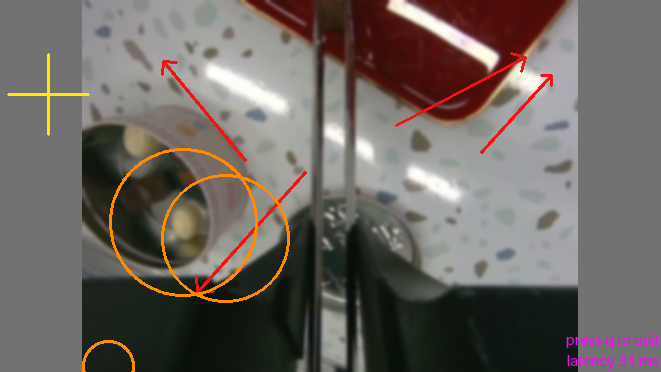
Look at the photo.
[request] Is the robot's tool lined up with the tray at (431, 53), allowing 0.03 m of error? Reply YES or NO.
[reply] NO.
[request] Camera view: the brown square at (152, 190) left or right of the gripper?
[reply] Left.
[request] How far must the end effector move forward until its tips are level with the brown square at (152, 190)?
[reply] 0.098 m.
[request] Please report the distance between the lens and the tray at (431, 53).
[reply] 0.220 m.
